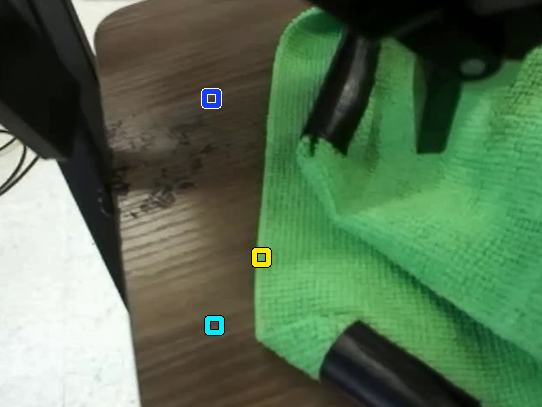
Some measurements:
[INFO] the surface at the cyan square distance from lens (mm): 184
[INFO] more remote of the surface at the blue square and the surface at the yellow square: surface at the blue square
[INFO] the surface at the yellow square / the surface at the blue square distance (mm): 78
